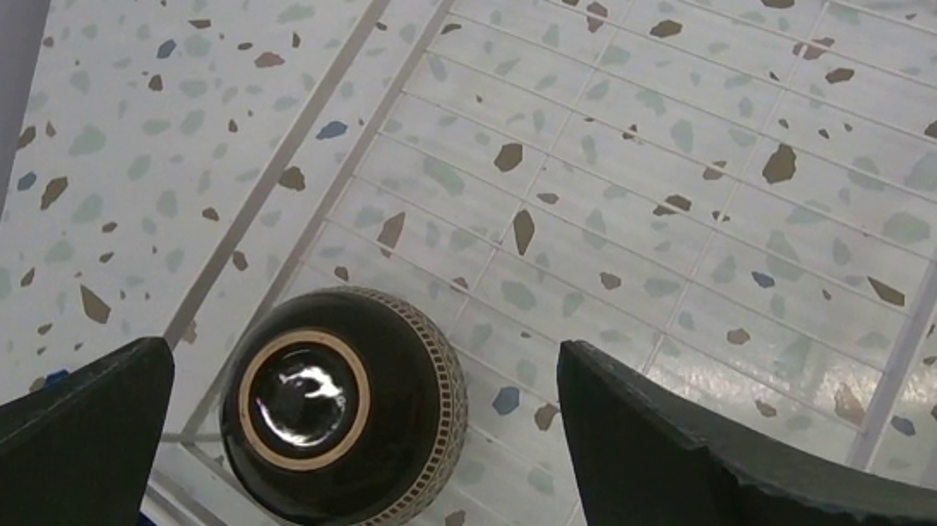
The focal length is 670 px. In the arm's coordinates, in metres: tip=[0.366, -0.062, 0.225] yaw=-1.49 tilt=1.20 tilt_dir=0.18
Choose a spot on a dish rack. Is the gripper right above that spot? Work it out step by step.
Dish rack: pixel (650, 139)
Going straight down, the gripper lands at: (461, 419)
Gap right in the picture ≈ 0.101 m
Gap up in the picture ≈ 0.151 m
Picture right, in the arm's axes = (cos(yaw), sin(yaw)) = (cos(-1.49), sin(-1.49)) = (0.081, -0.997)
Picture up, in the arm's axes = (-sin(yaw), cos(yaw)) = (0.997, 0.081)
Move = gap right × picture right + gap up × picture up = 0.101 × (0.081, -0.997) + 0.151 × (0.997, 0.081) = (0.159, -0.088) m
Goal = tip + move = (0.366, -0.062) + (0.159, -0.088) = (0.525, -0.150) m
Length of the move = √(0.159² + (-0.088)²) = 0.182 m
Lined up (within 0.02 m)? 0.182 ≥ 0.02, so no
